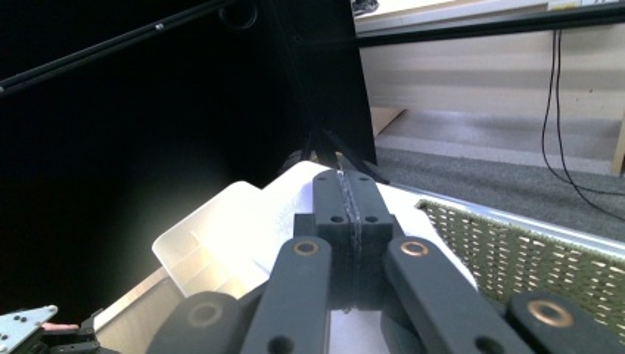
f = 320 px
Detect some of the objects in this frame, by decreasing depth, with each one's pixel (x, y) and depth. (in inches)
black cable: [556, 52], 43.6 in
white plastic container: [214, 248], 21.2 in
green woven basket: [504, 260], 12.6 in

